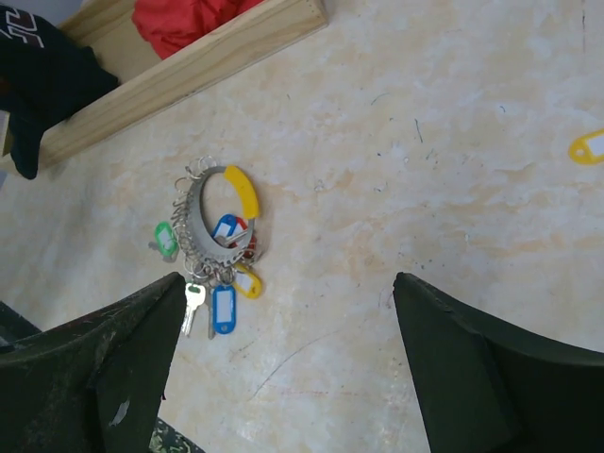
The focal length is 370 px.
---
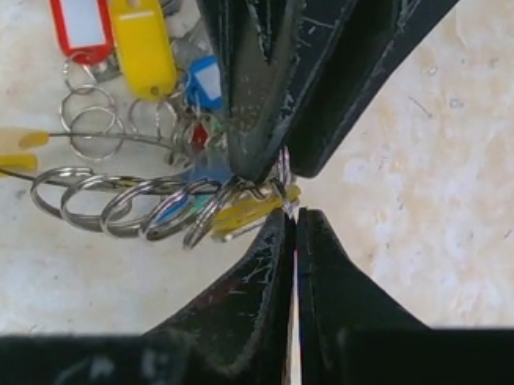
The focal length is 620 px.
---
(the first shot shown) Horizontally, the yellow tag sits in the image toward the right.
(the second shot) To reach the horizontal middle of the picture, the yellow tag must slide right.
